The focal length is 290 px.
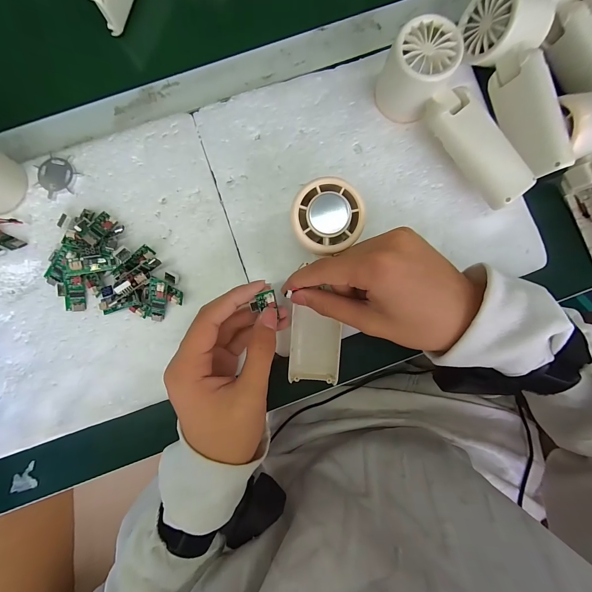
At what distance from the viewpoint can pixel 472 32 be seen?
26.0 centimetres

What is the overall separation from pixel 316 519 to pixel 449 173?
32.3 centimetres

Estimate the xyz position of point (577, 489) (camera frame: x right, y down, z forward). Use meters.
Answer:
(0.236, 0.162, 0.248)

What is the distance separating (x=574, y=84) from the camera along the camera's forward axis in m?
0.274

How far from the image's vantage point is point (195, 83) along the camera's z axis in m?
0.287

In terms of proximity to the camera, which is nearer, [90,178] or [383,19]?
[90,178]

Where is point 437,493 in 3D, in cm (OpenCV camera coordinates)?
(11.5, 16.0, 23.9)

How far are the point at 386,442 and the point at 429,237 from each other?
0.209m

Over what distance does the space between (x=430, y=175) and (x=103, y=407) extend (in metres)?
0.365

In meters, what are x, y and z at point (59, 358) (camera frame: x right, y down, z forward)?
(-0.209, 0.054, 0.253)

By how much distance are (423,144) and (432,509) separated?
1.041ft

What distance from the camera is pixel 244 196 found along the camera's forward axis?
0.270 metres

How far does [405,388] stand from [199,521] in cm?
27.9

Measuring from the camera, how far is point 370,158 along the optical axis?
27.5 centimetres

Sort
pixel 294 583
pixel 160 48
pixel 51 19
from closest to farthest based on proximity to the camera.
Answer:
pixel 294 583 → pixel 160 48 → pixel 51 19

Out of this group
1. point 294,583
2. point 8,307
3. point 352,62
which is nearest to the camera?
point 294,583

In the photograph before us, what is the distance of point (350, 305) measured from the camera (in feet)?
0.704

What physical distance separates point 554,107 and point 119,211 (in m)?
0.383

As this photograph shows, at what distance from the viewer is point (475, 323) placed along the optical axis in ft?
0.603

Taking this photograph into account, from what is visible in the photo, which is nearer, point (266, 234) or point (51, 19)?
point (266, 234)

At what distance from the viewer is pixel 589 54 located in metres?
0.258

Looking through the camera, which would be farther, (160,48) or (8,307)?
(160,48)

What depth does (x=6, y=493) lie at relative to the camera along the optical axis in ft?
0.838
